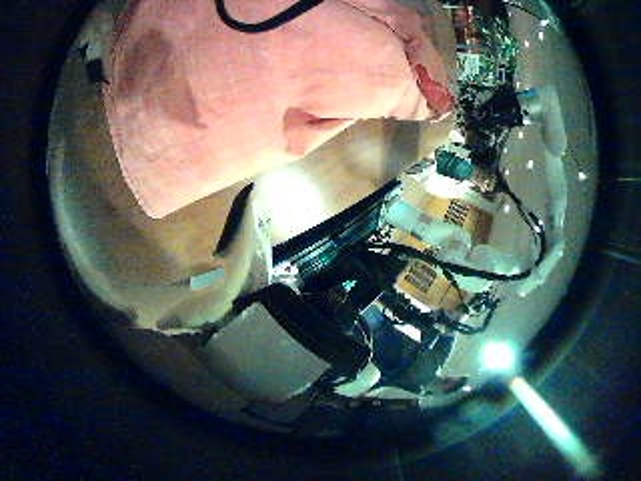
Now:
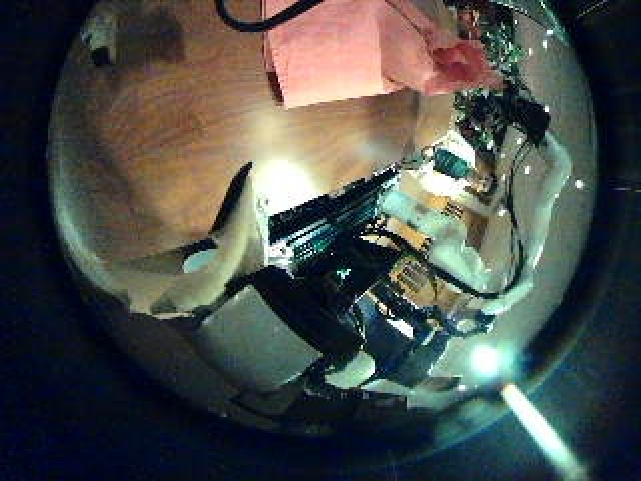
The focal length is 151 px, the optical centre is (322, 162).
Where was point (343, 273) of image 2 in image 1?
[349, 285]
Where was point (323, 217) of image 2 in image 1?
[327, 235]
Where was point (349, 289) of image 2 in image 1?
[355, 301]
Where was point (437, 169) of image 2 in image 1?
[440, 171]
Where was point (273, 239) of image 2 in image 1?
[278, 259]
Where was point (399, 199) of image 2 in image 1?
[403, 209]
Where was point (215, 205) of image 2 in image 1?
[218, 227]
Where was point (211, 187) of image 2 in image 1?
[215, 213]
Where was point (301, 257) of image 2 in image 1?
[306, 271]
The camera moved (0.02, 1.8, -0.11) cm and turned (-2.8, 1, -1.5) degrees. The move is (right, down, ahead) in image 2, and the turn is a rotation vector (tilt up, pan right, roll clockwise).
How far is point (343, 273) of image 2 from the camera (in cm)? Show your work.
Same point in image 1: (349, 285)
Lens distortion: too large to triangulate
Depth by eye ≈ 42.7 cm
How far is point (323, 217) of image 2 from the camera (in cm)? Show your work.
Same point in image 1: (327, 235)
Lens distortion: small
Corrected for the turn = (327, 235) rotated by (2.8, -1, 1.5) degrees = (323, 226)
Parallax in y = 226 - 217 = 9 px, too small to triangulate
Depth by eye ≈ 35.7 cm
